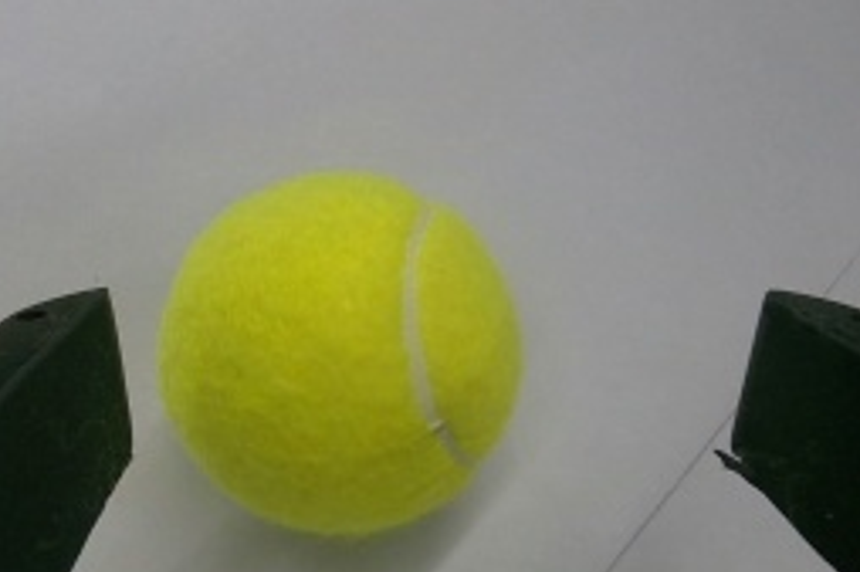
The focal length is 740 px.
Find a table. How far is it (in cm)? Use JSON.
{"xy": [685, 140], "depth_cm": 22.0}
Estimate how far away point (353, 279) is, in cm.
10.9
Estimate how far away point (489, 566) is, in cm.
16.1
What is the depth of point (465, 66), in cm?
21.5
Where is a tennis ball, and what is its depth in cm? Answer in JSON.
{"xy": [340, 350], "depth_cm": 10.8}
